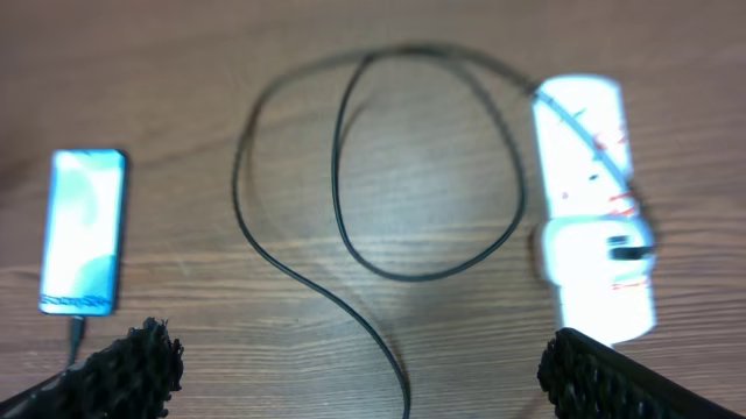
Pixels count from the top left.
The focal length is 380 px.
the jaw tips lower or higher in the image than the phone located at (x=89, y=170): lower
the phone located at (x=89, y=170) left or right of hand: left
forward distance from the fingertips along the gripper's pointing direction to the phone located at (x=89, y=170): 11.0 in
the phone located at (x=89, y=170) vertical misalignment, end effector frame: 1.9 in down
